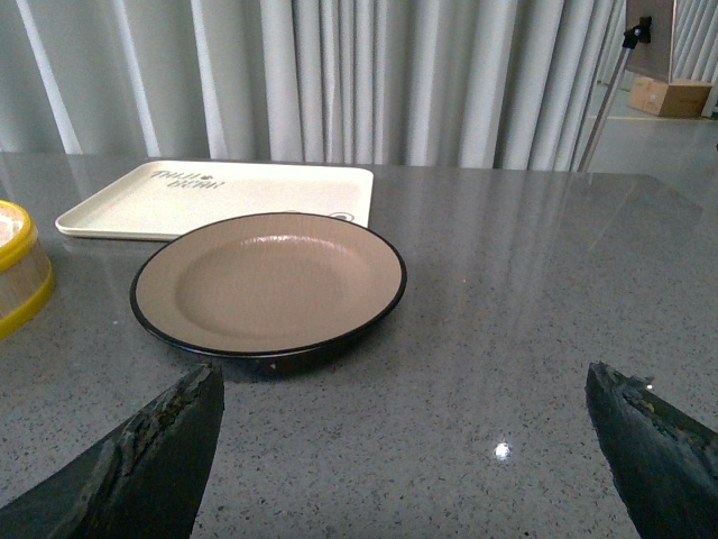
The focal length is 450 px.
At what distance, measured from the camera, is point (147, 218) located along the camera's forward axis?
1.862 feet

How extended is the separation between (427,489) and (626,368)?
0.20 metres

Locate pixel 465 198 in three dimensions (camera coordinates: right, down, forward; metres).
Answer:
(0.155, -0.113, 0.657)

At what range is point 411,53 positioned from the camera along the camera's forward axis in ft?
2.35

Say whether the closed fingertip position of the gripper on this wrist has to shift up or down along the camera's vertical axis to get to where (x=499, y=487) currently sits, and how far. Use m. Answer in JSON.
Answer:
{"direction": "down", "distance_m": 0.099}

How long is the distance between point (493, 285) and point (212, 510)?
1.047ft

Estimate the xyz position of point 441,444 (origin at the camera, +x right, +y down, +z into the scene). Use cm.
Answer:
(5.1, 10.6, 27.9)

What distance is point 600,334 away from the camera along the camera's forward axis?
0.38m

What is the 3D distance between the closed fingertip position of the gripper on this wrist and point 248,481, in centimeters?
19.4

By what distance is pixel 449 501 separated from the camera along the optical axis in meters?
0.25

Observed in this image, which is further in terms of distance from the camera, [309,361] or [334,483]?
[309,361]

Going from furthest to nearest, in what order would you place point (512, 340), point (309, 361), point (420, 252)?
point (420, 252)
point (512, 340)
point (309, 361)

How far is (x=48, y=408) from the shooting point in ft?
0.98

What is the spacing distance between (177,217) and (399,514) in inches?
18.24

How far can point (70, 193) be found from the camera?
2.099 feet

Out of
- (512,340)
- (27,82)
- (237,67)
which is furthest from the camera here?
(27,82)

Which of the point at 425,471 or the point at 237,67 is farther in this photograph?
the point at 237,67

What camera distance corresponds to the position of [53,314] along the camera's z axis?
0.39 meters

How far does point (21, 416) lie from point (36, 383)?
31mm

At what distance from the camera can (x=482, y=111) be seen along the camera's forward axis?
2.427 feet

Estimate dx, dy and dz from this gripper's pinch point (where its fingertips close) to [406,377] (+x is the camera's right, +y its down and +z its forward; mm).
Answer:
(27, 53, 229)

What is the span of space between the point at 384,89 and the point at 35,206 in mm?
536

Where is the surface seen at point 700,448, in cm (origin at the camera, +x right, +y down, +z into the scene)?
(5.5, 2.8, 7.1)

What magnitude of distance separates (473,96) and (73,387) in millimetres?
691

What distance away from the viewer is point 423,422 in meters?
0.29

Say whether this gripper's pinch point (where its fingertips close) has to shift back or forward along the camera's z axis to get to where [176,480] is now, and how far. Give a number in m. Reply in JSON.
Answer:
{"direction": "back", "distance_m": 0.020}
